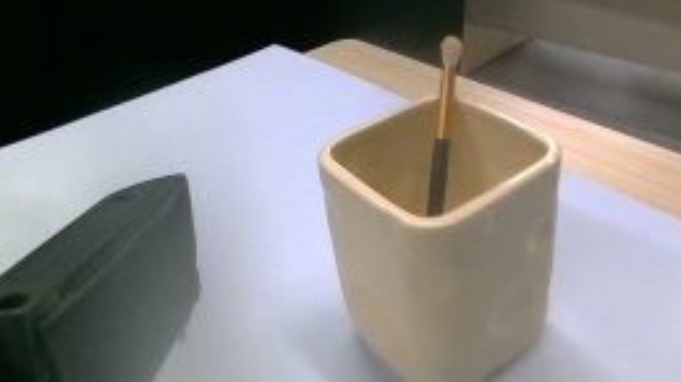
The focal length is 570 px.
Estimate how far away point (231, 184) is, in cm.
42.5
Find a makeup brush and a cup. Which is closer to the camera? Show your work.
Makeup brush: at (449, 48), depth: about 26.8 cm
Cup: at (443, 276), depth: about 21.2 cm
Compare the depths: 21.2 < 26.8
Answer: cup
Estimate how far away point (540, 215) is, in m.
0.23
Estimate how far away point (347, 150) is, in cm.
25.3
